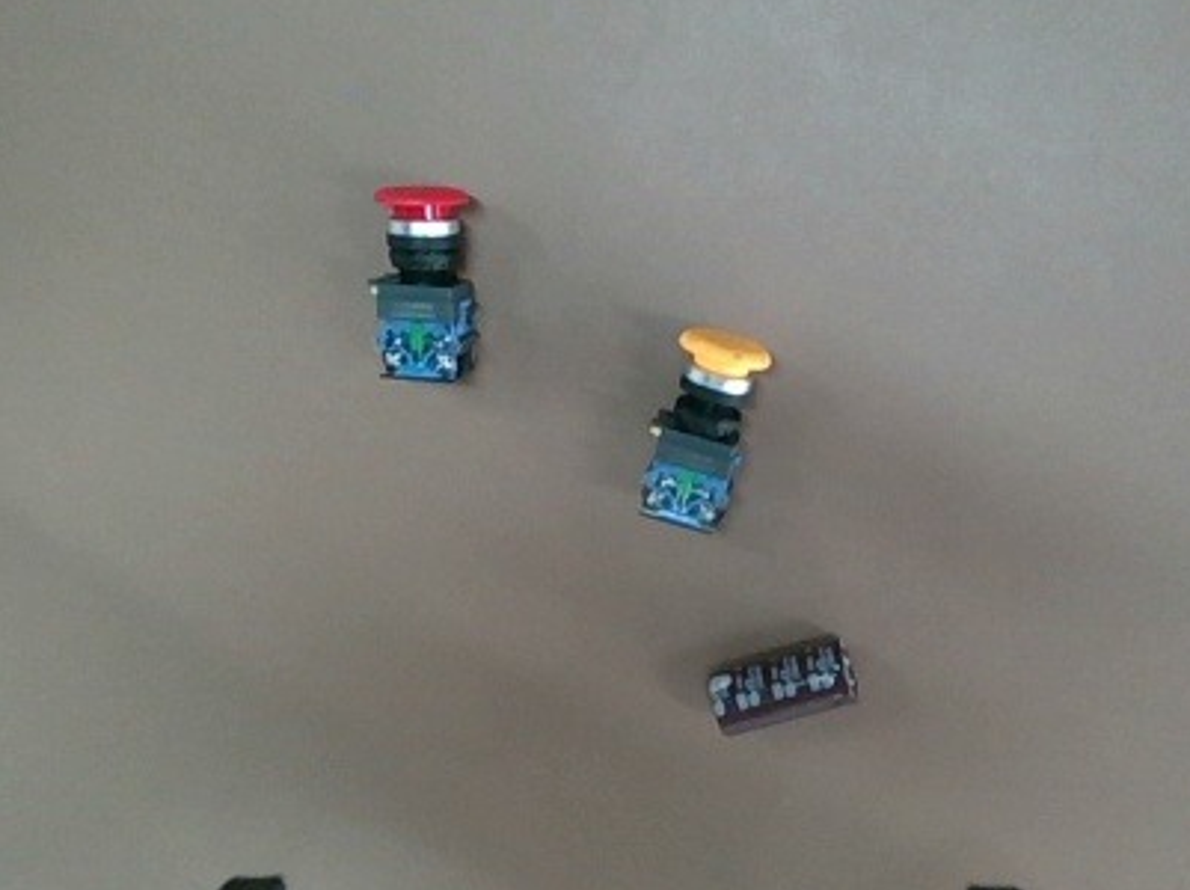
A person facing the same way as the camera: which side of the yellow-capped button at column 710, row 425 is the red-capped button at column 422, row 283 on for them, right or left?
Answer: Left
If this photo were mirrored by mistake, on which side of the red-capped button at column 422, row 283 would the dark cylinder at column 784, row 683 appear, right or left?
Answer: Left
Before grasping, the arm should get the dark cylinder at column 784, row 683 into the image centre. Should the camera yaw right or left?
Answer: Right
If objects in the photo were listed from top to bottom, which of the yellow-capped button at column 710, row 425 or the red-capped button at column 422, row 283 would come earlier?
Answer: The red-capped button
